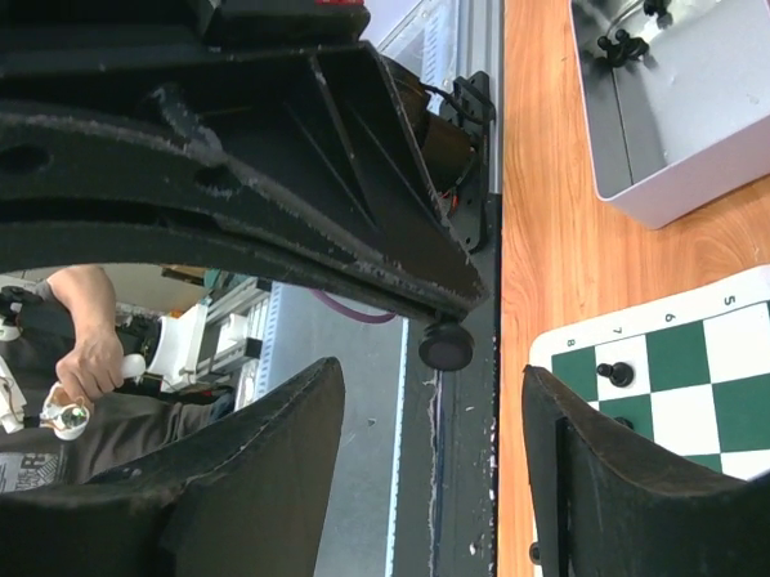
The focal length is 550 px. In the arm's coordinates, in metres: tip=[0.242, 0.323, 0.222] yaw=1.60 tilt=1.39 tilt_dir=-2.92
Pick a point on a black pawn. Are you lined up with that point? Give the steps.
Black pawn: pixel (619, 372)
Where the gripper would land if lowered straight down: (433, 373)
Gap right in the image ≈ -0.062 m, after correcting for the viewing angle (in raw pixels, the point is right of the landing spot)
Gap up in the image ≈ 0.060 m
Image right, in the arm's axes = (cos(yaw), sin(yaw)) = (cos(1.60), sin(1.60)) = (-0.029, 1.000)
Image up, in the arm's axes = (-sin(yaw), cos(yaw)) = (-1.000, -0.029)
Move = gap right × image right + gap up × image up = -0.062 × (-0.029, 1.000) + 0.060 × (-1.000, -0.029) = (-0.058, -0.064) m
New position = tip + move = (0.242, 0.323) + (-0.058, -0.064) = (0.184, 0.259) m
Length of the move = √((-0.058)² + (-0.064)²) = 0.086 m
Lined up (within 0.02 m)? 0.086 ≥ 0.02, so no
